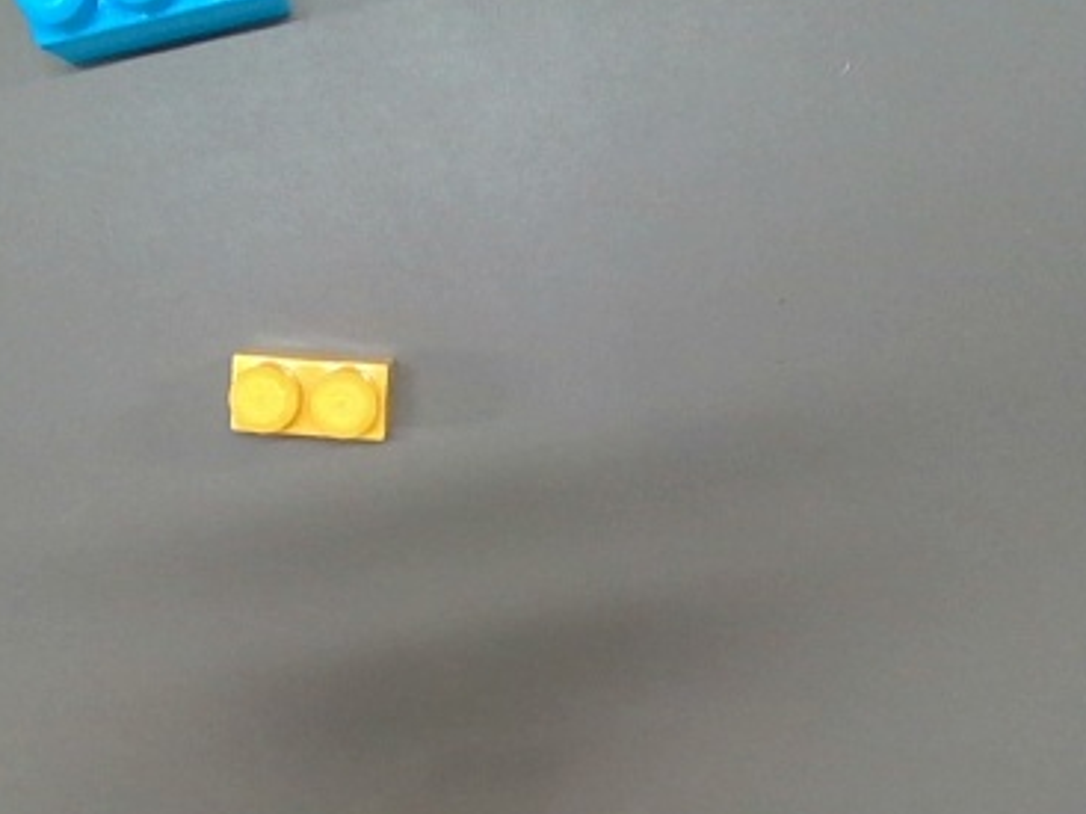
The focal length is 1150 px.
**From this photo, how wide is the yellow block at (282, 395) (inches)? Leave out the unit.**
1.2

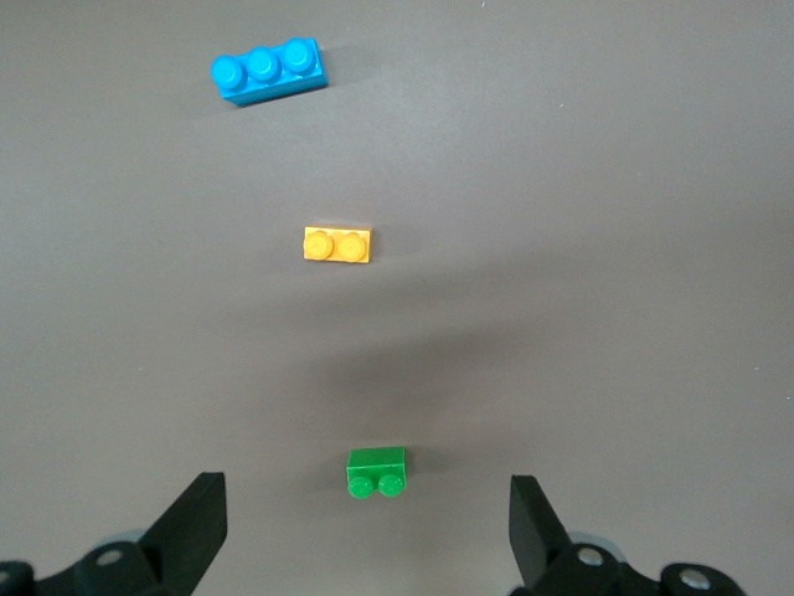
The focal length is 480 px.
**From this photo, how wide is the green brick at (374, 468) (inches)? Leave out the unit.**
2.4

